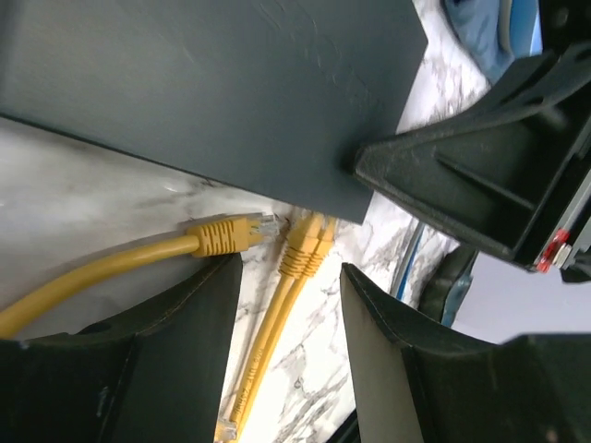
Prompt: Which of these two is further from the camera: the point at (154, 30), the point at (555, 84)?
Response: the point at (555, 84)

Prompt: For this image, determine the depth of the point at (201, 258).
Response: 0.137 m

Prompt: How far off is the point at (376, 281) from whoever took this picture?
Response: 0.318 m

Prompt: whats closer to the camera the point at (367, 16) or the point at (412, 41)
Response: the point at (367, 16)

